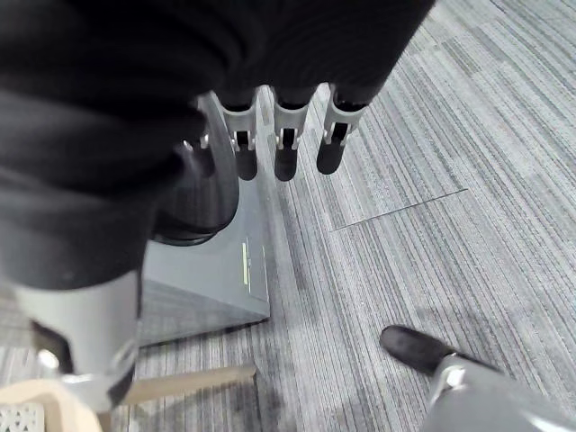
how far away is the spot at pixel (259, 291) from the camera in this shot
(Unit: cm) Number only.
59.9
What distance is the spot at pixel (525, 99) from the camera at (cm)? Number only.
59.6
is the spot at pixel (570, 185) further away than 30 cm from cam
Yes
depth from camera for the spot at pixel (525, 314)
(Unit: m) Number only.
0.458
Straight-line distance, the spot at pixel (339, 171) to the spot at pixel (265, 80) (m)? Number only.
0.636
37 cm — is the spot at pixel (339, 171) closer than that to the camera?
No
